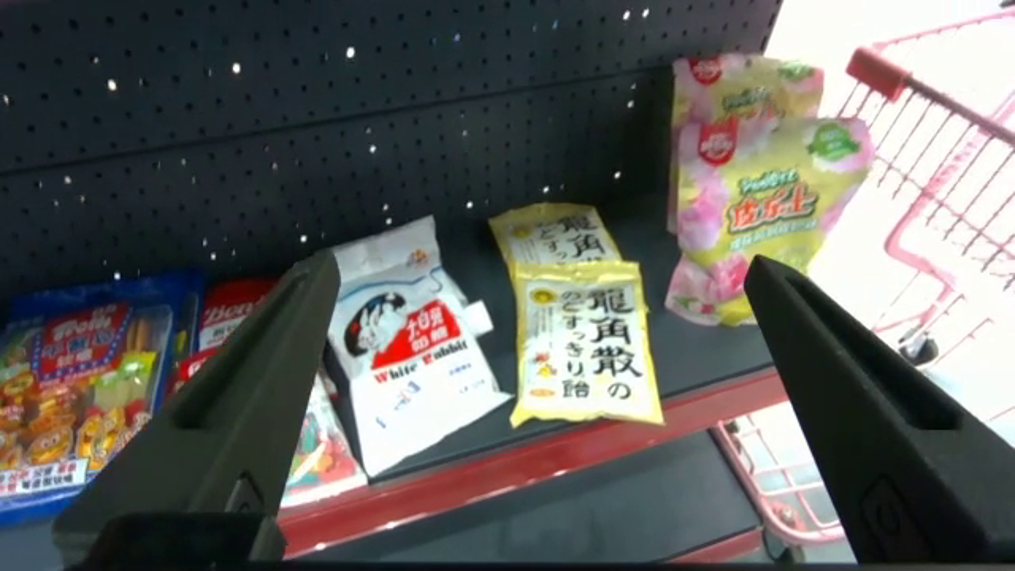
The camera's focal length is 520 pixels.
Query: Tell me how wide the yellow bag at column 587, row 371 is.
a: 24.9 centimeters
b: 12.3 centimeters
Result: b
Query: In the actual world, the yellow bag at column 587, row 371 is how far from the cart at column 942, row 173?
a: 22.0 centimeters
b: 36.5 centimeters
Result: b
